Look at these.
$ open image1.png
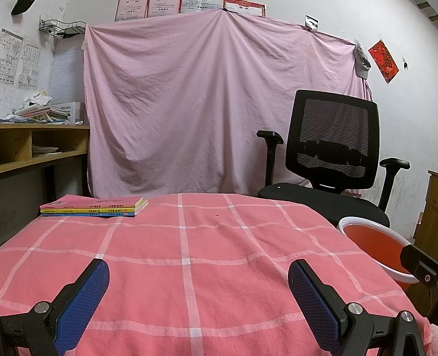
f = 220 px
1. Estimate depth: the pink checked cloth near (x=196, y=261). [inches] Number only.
9.7
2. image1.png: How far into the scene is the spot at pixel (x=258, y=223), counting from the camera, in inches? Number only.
14.7
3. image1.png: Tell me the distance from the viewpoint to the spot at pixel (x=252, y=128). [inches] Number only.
47.6
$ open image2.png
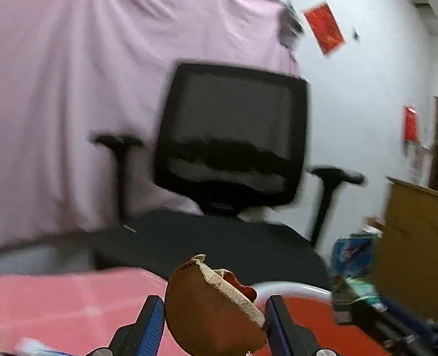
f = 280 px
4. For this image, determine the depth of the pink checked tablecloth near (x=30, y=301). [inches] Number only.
9.2
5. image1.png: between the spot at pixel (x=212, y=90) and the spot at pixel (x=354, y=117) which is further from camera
spot at pixel (x=212, y=90)
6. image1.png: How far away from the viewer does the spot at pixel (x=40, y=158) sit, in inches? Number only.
24.7
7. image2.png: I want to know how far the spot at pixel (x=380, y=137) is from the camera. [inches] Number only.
84.7
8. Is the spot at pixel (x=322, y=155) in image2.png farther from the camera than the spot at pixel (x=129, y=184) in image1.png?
yes
